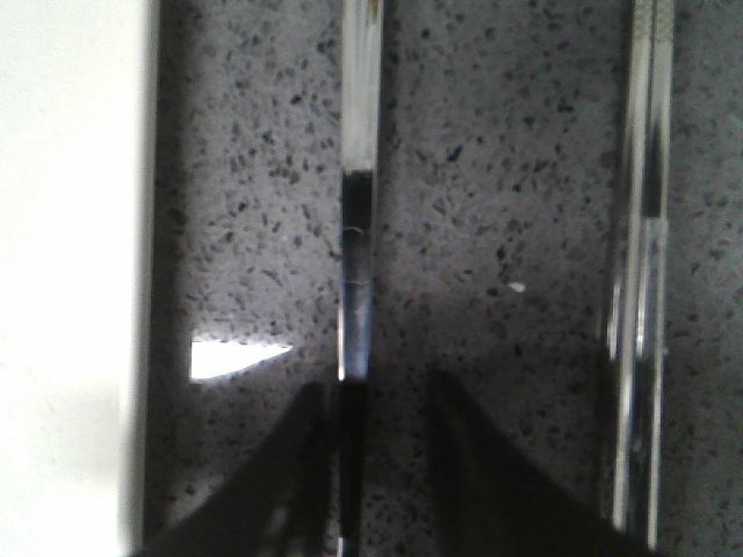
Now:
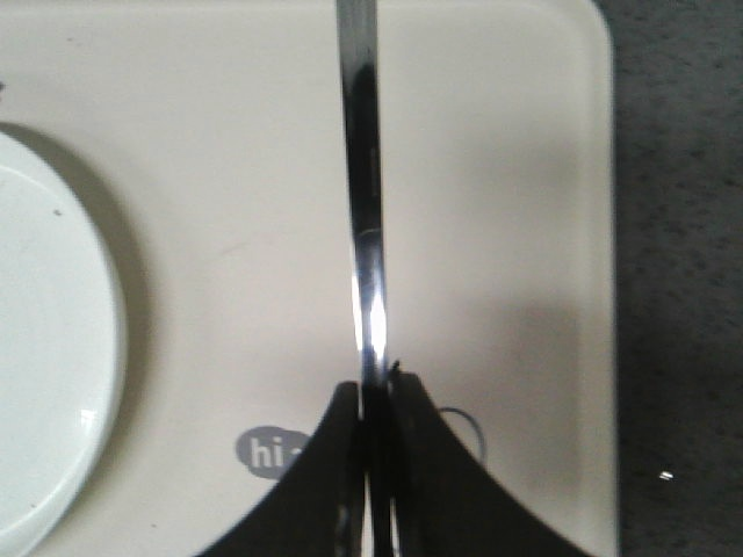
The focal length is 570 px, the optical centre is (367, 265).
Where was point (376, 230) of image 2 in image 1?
moved
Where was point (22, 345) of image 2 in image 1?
out of view
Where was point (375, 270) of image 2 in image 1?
moved
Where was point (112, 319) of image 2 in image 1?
out of view
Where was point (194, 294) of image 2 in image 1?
out of view
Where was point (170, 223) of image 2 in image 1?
out of view
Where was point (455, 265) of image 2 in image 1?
out of view
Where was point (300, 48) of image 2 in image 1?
out of view
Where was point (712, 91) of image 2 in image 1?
out of view
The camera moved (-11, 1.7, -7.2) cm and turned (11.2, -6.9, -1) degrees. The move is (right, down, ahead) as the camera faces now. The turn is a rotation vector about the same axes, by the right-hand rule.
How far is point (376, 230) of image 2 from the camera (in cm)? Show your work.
In image 1: it moved, so can't triangulate
Depth ≈ 10.4 cm
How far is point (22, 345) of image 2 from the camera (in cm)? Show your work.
In image 1: out of view, so can't triangulate
Depth ≈ 22.9 cm
